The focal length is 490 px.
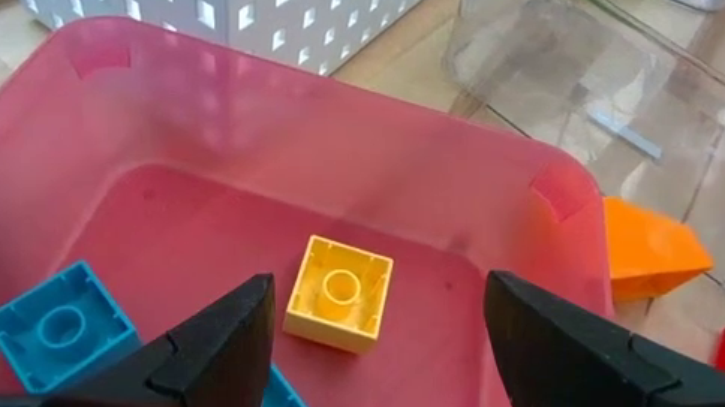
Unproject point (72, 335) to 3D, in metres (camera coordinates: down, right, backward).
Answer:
(0.042, -0.092, -0.148)

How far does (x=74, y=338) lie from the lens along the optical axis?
0.140 metres

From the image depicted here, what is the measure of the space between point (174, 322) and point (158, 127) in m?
0.079

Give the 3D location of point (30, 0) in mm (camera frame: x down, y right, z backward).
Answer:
(-99, -163, -228)

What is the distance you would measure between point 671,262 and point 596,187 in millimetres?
70

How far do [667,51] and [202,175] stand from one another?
0.332 m

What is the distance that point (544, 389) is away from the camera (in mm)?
82

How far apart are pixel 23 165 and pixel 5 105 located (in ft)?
0.073

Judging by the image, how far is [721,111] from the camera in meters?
0.323

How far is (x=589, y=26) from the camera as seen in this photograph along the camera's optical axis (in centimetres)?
34.8

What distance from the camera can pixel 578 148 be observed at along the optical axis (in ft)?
0.901

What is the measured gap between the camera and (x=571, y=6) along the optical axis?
0.357m

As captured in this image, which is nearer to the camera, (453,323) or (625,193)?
(453,323)

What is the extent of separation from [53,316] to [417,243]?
0.461 ft

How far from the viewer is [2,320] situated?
0.141 metres

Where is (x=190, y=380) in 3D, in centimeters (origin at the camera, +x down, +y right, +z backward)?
(2.2, -2.2, -6.0)

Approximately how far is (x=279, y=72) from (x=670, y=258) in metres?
0.173

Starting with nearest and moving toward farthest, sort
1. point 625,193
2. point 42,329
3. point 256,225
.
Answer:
point 42,329 < point 256,225 < point 625,193

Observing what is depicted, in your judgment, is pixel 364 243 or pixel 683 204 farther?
pixel 683 204

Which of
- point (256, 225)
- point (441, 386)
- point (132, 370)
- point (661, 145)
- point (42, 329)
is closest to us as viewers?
point (132, 370)

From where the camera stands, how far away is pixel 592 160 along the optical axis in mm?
271

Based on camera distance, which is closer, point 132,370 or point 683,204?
point 132,370

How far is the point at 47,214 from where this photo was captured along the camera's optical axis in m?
0.171
